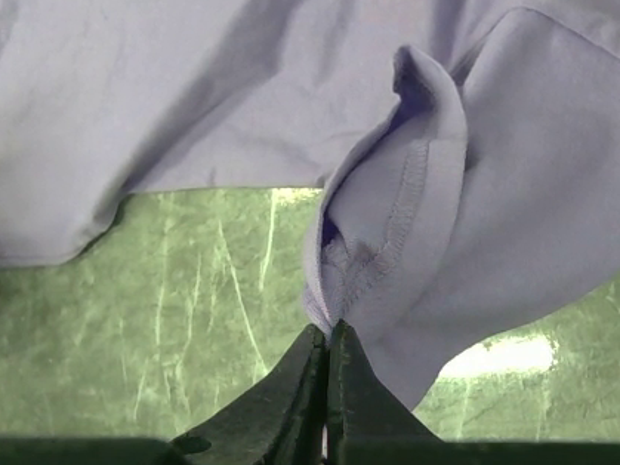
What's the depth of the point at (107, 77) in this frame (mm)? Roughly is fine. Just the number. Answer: 396
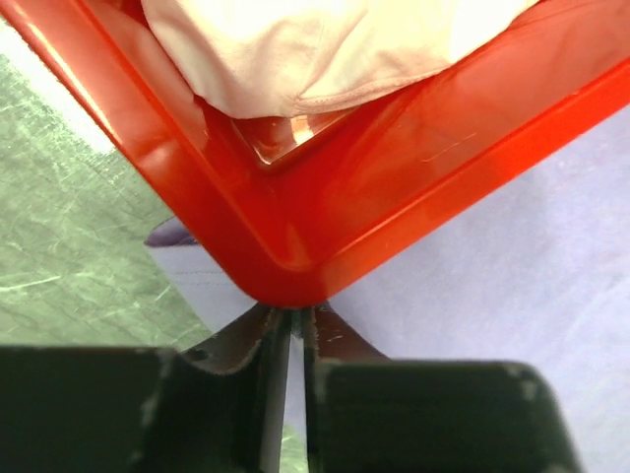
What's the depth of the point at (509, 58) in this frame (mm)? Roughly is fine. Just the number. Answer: 140
